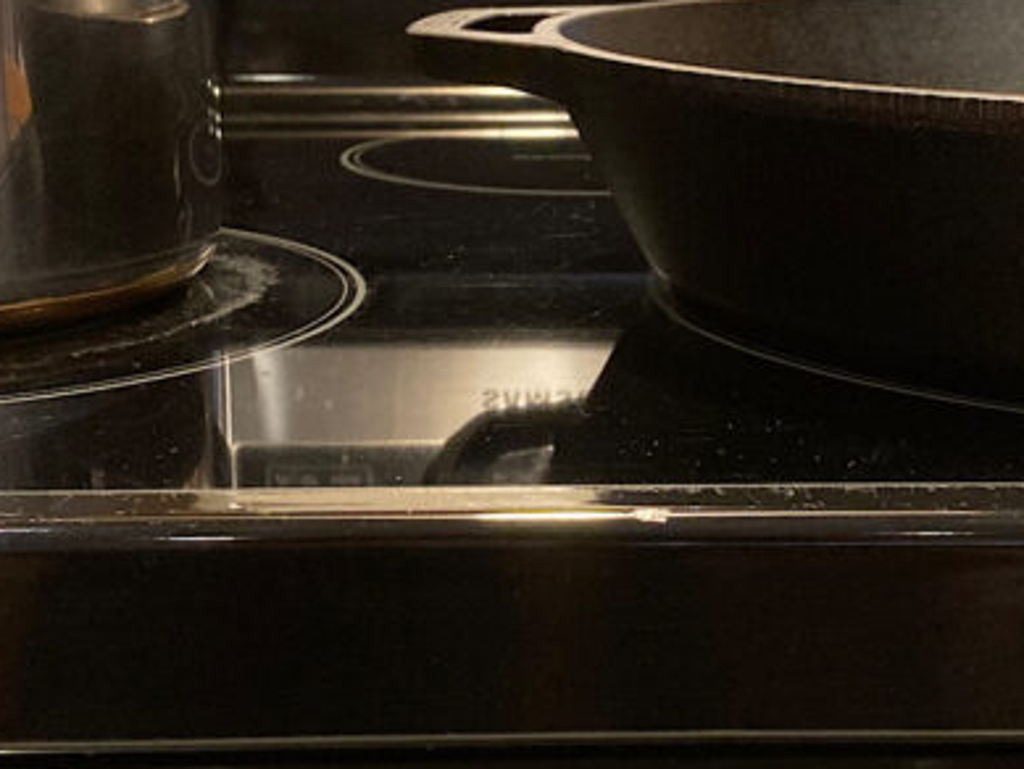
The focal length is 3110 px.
Of the spot at pixel <309, 730> and the spot at pixel <748, 335>, which lies nearer to the camera?
(a) the spot at pixel <748, 335> (b) the spot at pixel <309, 730>
-> (b)
Depth to the black skillet handle @ <493, 46>, please.
(a) 88 in (b) 53 in (c) 148 in (d) 31 in
-> (d)
How far away from the viewer does the spot at pixel <22, 643> sit?
(a) 45 in (b) 8 in (c) 14 in (d) 25 in
-> (d)
What's the distance from my viewpoint to the spot at pixel <870, 585>?
(a) 63 in (b) 40 in (c) 16 in (d) 25 in
-> (d)
